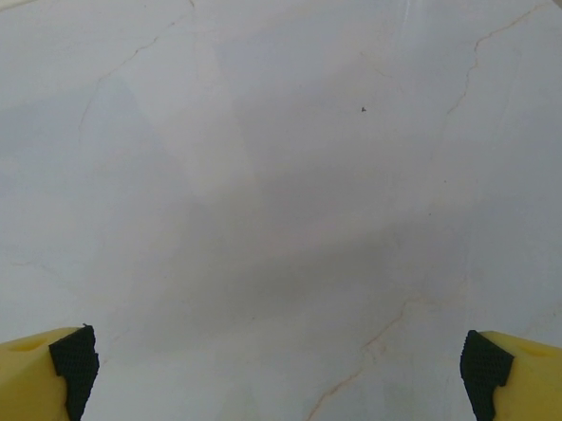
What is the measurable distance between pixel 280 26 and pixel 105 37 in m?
0.149

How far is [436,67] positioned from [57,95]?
0.910ft

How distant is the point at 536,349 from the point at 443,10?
270 millimetres

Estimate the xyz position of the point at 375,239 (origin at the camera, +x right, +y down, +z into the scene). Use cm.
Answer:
(4.9, 1.5, 19.6)

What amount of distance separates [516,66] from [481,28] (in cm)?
4.1

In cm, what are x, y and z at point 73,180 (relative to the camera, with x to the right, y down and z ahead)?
(-13.6, -1.9, 23.9)

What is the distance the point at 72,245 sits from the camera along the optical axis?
0.707ft

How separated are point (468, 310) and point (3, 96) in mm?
357

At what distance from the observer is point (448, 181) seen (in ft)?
0.681

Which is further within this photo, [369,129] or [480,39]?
[480,39]

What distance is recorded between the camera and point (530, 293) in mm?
175

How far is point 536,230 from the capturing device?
189 millimetres

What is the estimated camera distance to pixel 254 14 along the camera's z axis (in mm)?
299

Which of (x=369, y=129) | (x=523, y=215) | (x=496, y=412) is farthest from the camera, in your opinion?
(x=369, y=129)

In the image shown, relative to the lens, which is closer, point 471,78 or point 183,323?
point 183,323

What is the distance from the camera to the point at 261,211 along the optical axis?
212 millimetres

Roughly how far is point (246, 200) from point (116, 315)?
93 mm

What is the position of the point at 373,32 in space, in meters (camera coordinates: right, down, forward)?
(0.067, -0.129, 0.272)

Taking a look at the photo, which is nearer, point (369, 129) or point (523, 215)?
point (523, 215)

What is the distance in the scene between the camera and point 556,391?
0.065 m

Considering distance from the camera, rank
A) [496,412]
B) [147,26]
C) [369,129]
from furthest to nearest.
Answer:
[147,26]
[369,129]
[496,412]

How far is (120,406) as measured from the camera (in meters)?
0.171

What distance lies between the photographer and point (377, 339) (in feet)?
0.568
